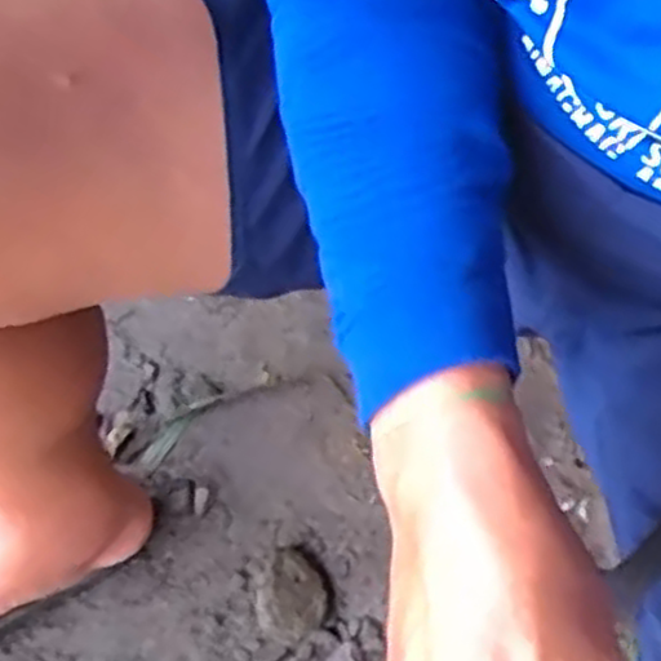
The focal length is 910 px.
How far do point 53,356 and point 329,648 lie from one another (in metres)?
0.36

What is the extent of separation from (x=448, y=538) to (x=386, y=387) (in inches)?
2.24

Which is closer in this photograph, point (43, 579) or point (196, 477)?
point (43, 579)

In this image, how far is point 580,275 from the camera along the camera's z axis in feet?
1.42

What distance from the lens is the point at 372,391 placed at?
340mm

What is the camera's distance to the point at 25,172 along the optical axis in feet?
1.16

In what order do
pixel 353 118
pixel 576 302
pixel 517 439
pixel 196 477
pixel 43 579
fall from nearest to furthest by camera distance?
1. pixel 517 439
2. pixel 353 118
3. pixel 576 302
4. pixel 43 579
5. pixel 196 477

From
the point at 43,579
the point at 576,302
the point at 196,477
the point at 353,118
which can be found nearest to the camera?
the point at 353,118

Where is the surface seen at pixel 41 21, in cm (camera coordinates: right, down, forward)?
(-11.4, -12.3, 36.0)

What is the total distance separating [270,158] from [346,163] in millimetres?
72

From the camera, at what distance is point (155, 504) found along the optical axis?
77.2cm

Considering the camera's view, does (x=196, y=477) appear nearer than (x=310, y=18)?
No

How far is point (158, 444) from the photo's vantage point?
78.6 cm

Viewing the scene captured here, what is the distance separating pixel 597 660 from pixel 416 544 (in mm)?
67

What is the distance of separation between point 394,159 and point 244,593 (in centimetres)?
50.7

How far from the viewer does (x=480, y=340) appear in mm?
322

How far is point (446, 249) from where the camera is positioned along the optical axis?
0.33 metres

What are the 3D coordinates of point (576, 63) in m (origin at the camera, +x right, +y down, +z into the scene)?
(0.096, -0.104, 0.340)

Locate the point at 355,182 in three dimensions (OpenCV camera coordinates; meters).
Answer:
(0.010, -0.057, 0.345)

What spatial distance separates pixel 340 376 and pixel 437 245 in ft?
1.53

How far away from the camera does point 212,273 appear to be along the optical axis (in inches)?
17.19

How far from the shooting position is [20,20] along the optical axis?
1.174 feet

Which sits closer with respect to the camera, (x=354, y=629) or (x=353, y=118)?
(x=353, y=118)
